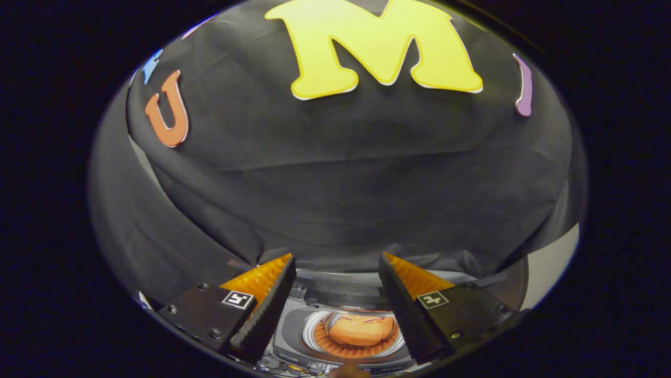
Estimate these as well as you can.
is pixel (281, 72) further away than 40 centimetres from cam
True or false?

False

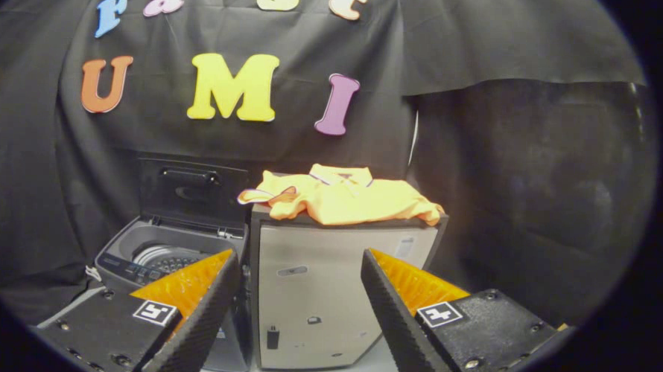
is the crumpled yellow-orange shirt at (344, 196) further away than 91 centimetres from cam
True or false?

False

